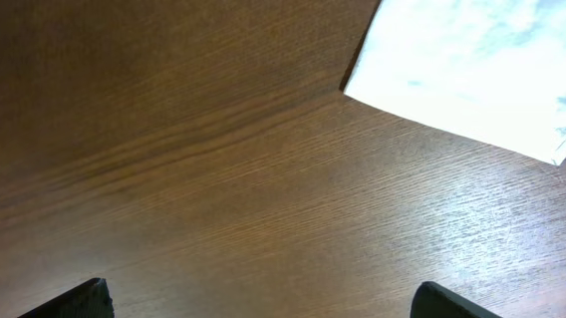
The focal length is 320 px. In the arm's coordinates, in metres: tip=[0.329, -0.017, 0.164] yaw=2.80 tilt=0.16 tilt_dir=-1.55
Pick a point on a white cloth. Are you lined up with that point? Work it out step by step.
White cloth: pixel (468, 66)
Where the gripper would land: (274, 161)
Error right in the picture ≈ 0.138 m
Error up in the picture ≈ 0.075 m
Picture right, in the arm's axes = (cos(yaw), sin(yaw)) = (cos(2.80), sin(2.80)) = (-0.942, 0.335)
Picture up, in the arm's axes = (-sin(yaw), cos(yaw)) = (-0.335, -0.942)
Move = error right · picture right + error up · picture up = 0.138 · (-0.942, 0.335) + 0.075 · (-0.335, -0.942) = (-0.155, -0.024) m
Goal = tip + move = (0.329, -0.017) + (-0.155, -0.024) = (0.174, -0.041) m
Length of the move = √((-0.155)² + (-0.024)²) = 0.157 m
Lined up (within 0.02 m)? 0.157 ≥ 0.02, so no
